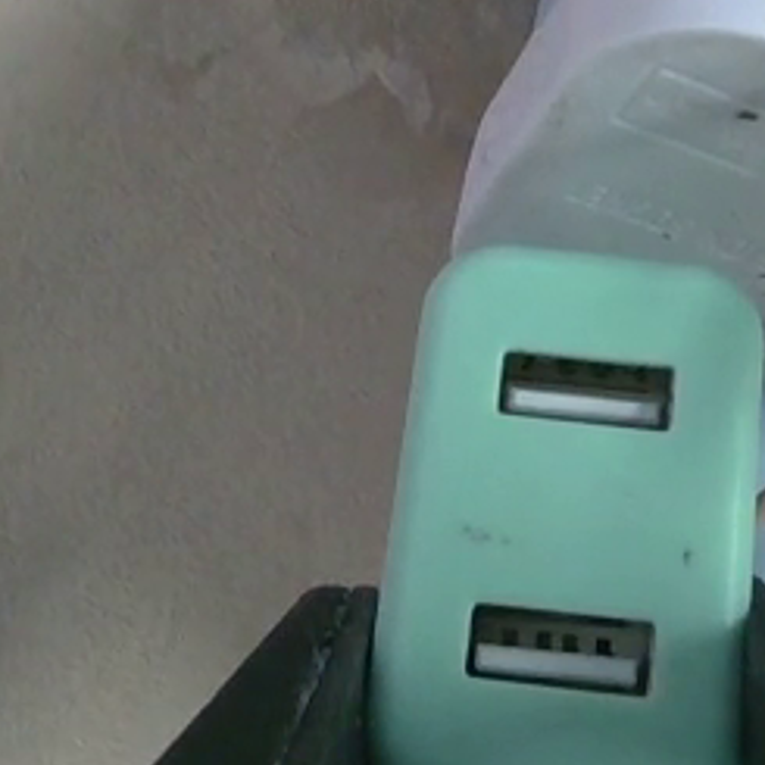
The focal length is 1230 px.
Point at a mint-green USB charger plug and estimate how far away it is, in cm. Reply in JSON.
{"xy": [569, 569], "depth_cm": 8.2}
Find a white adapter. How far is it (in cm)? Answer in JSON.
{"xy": [763, 95], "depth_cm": 10.4}
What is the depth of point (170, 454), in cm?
17.8
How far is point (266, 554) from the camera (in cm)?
17.8
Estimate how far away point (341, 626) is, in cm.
8.1
